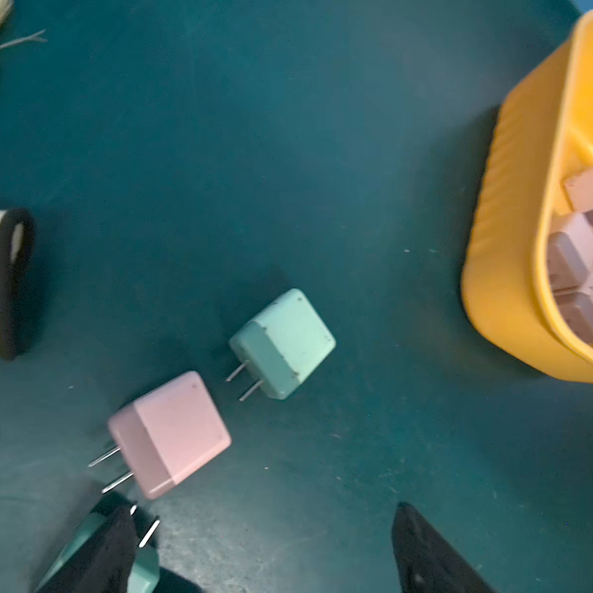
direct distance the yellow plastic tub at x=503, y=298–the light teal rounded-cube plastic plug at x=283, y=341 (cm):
14.1
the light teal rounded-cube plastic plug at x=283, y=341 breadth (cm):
4.7
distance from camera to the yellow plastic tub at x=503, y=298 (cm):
20.2
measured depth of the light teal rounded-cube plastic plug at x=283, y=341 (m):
0.175
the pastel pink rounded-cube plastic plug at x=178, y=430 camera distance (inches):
6.1
